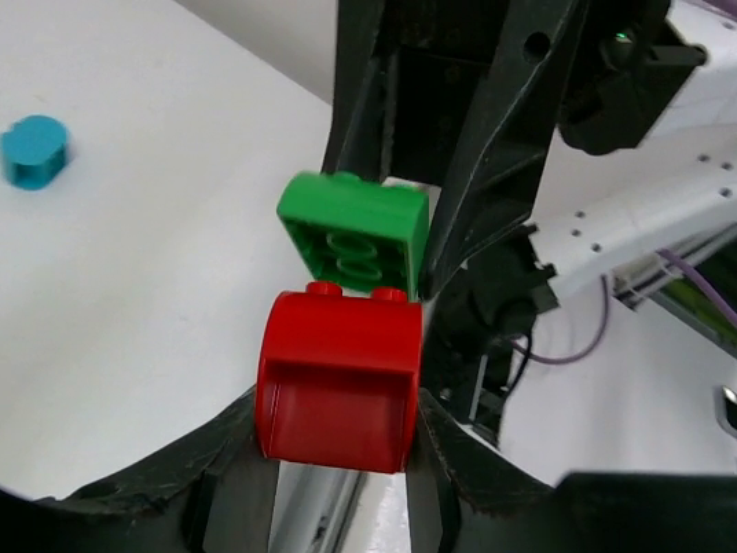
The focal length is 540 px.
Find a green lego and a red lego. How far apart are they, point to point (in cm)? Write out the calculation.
Green lego: at (358, 233), depth ≈ 12.2 cm
Red lego: at (340, 361), depth ≈ 12.0 cm
Gap across the image ≈ 2.9 cm
Depth gap = 12.2 - 12.0 = 0.2 cm
Distance = √(gap across the image² + depth gap²) = √(2.9² + 0.2²) = 2.9 cm
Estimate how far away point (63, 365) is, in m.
0.402
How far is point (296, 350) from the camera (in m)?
0.121
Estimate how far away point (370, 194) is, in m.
0.124
